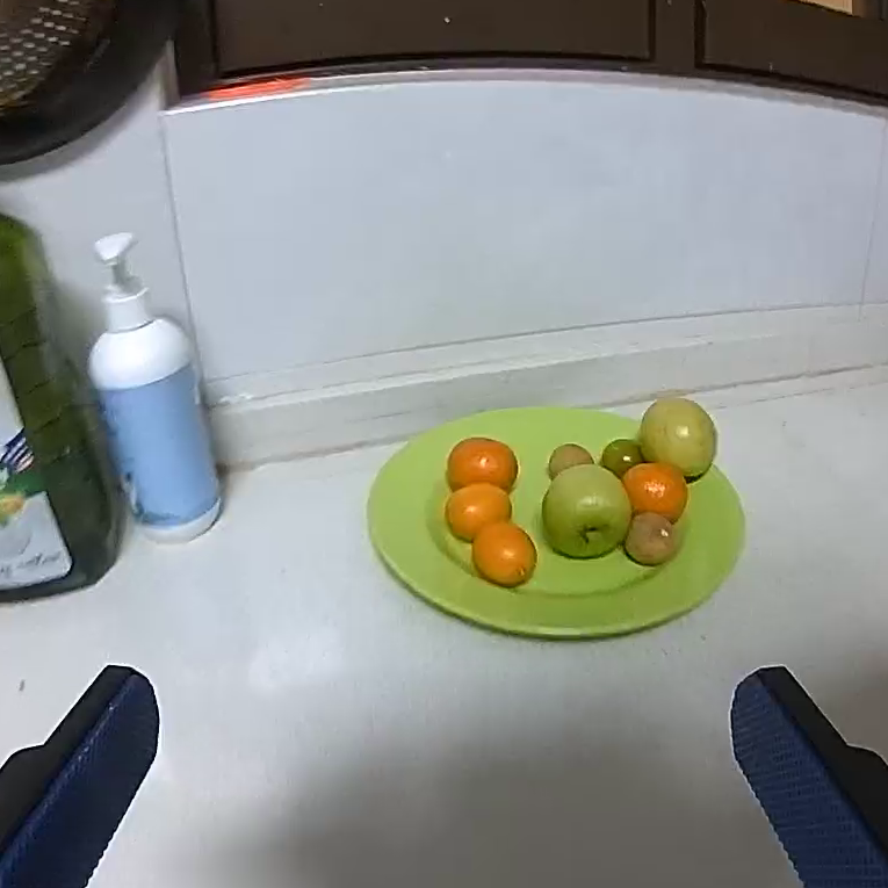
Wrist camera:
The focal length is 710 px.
(1) How wide is the green apple near x=584, y=503, for grasping purposes? Measure in inches. Tell me briefly.
Solution: I'd say 1.9 in.
(2) I'm wondering how far the small orange near x=500, y=550 is from the green apple near x=584, y=503. Measure in inches. Tell me briefly.
Solution: Roughly 2.0 in in a straight line.
